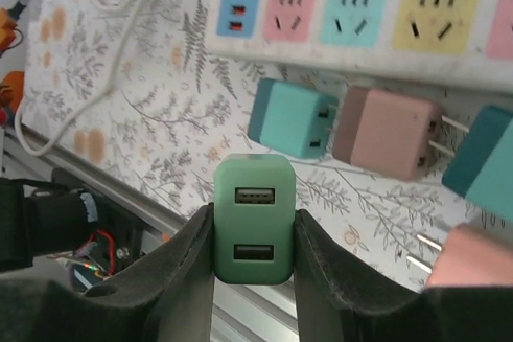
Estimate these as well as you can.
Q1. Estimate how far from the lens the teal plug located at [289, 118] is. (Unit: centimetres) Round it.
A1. Looking through the camera, the teal plug located at [289, 118] is about 24 centimetres away.

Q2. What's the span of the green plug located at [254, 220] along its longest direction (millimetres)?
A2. The real-world length of the green plug located at [254, 220] comes to approximately 41 millimetres.

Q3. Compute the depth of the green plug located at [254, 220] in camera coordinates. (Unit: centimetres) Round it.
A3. The distance between the lens and the green plug located at [254, 220] is 13 centimetres.

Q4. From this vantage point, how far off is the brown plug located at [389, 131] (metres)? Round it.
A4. The brown plug located at [389, 131] lies at roughly 0.20 metres from the camera.

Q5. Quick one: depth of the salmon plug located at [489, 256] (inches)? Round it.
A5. The salmon plug located at [489, 256] is at a depth of 7 inches.

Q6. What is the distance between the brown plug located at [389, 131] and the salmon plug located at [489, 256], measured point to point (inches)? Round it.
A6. The distance of the brown plug located at [389, 131] from the salmon plug located at [489, 256] is about 3 inches.

